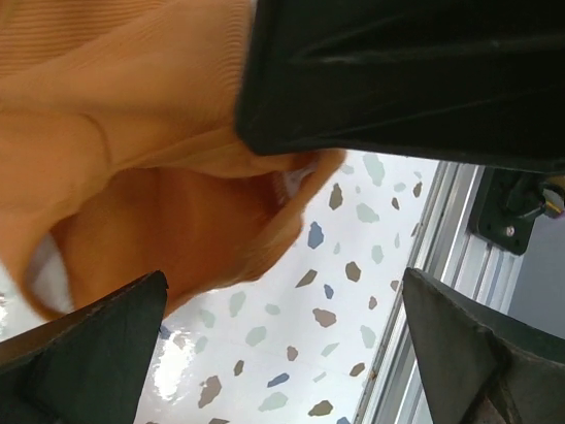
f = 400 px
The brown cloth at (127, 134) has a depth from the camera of 13.6 centimeters.
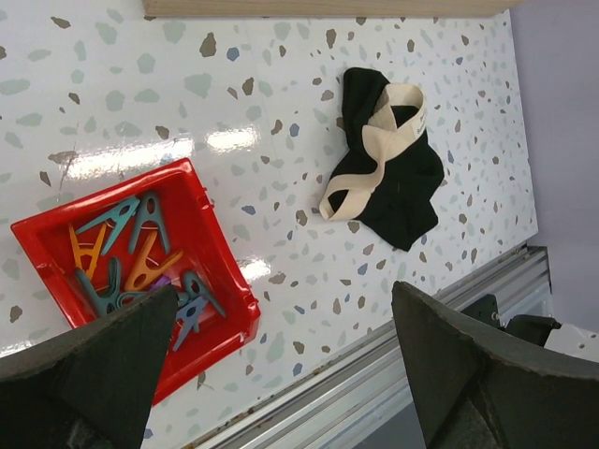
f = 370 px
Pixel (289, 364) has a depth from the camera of 41.5 centimeters.
